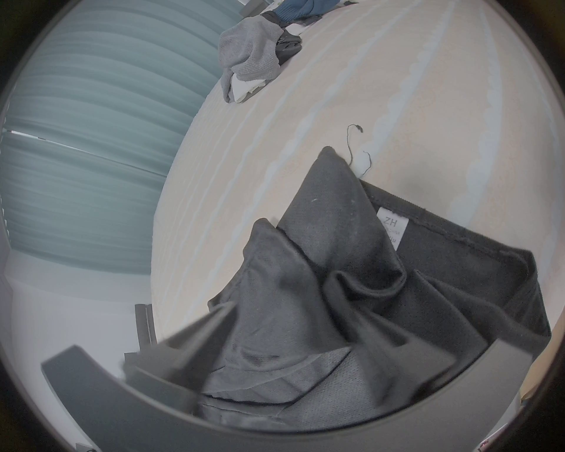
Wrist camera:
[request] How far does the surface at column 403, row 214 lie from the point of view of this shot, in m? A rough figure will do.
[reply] approx. 0.08 m
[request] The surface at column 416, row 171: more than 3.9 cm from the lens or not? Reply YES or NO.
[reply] YES
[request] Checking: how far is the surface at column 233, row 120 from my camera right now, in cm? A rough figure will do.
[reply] approx. 27 cm
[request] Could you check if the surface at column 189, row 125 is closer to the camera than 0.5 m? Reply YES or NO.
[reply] NO
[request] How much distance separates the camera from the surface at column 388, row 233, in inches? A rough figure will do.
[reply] approx. 3 in
